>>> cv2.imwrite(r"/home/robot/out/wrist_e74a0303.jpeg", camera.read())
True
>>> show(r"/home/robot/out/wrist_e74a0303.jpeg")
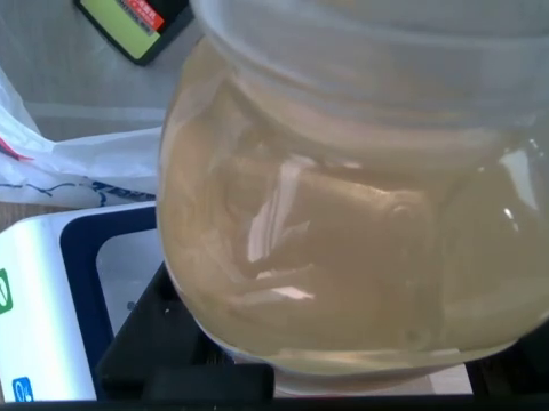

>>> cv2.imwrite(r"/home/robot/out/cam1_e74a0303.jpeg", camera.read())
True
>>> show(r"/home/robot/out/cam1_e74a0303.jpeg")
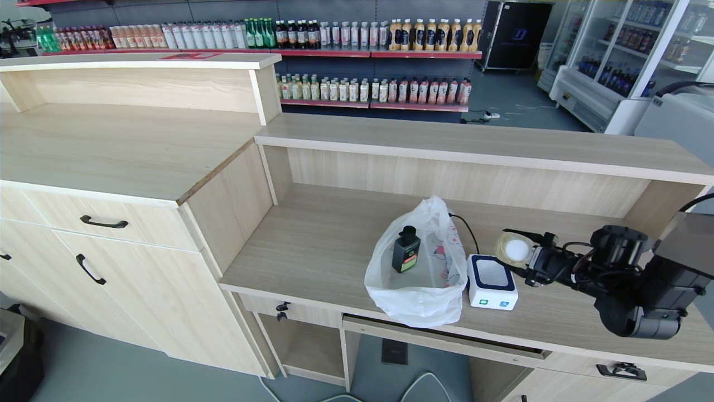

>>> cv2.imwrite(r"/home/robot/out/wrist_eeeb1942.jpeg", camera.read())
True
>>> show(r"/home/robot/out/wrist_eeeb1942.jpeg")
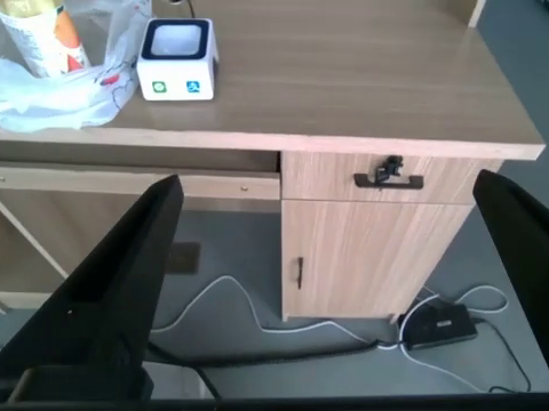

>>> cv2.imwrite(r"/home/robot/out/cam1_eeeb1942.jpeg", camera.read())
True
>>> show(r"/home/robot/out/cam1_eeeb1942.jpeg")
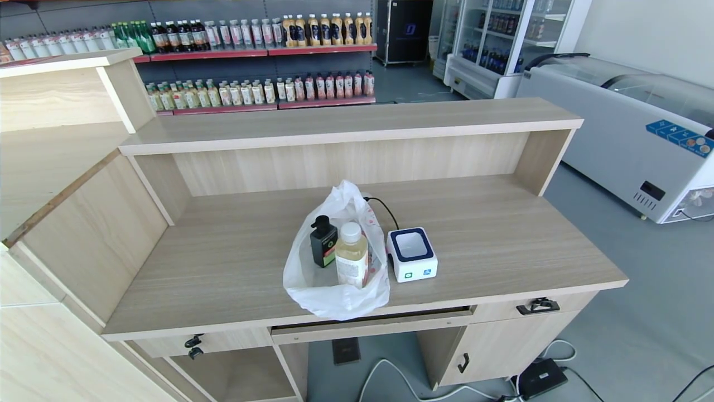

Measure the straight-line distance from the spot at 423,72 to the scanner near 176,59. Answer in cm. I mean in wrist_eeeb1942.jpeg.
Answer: 37.0 cm
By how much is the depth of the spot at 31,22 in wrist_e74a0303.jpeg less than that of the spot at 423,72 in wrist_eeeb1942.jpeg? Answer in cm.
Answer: 33.2 cm
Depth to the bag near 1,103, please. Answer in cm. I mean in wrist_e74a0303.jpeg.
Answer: 14.4 cm
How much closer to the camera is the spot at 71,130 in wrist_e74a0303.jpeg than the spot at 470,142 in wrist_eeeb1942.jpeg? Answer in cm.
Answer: 23.5 cm
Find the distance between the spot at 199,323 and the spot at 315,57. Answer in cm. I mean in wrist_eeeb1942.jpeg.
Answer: 74.0 cm
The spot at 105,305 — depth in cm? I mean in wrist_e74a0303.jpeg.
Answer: 16.0 cm
